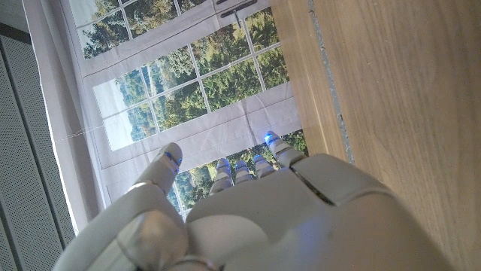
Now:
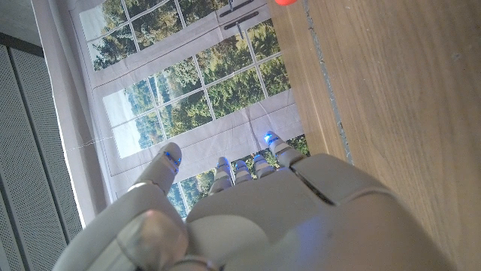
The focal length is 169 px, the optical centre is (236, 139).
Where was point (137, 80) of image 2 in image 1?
[130, 69]
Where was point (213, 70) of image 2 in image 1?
[208, 60]
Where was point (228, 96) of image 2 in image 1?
[224, 88]
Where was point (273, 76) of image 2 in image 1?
[271, 68]
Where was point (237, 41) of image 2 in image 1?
[234, 30]
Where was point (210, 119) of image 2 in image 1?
[205, 111]
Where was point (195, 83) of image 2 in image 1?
[189, 73]
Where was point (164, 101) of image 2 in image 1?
[158, 92]
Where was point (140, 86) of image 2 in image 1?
[133, 76]
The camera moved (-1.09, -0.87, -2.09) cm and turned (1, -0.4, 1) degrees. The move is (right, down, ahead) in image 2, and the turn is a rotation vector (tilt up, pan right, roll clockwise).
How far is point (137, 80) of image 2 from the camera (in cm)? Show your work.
Match in image 1: (130, 69)
Lens distortion: small, but non-square pixels can throw off triangulation
Depth ≈ 63.3 cm
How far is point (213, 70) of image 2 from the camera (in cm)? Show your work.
Match in image 1: (208, 60)
Lens distortion: small, but non-square pixels can throw off triangulation
Depth ≈ 59.5 cm
